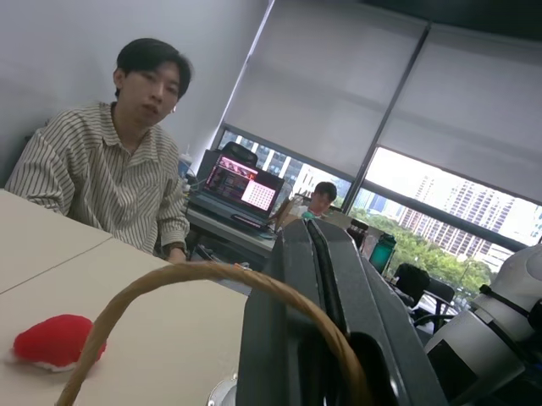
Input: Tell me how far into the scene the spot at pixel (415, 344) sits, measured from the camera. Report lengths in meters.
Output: 0.061 meters.
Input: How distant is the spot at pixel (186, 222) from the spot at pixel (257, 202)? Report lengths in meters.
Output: 0.443 meters.
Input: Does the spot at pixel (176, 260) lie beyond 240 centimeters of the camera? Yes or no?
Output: No.
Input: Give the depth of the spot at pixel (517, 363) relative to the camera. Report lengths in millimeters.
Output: 271 millimeters.
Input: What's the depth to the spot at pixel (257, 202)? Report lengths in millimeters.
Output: 1510 millimeters.
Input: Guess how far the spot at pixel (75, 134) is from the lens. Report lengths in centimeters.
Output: 83.4 centimeters.
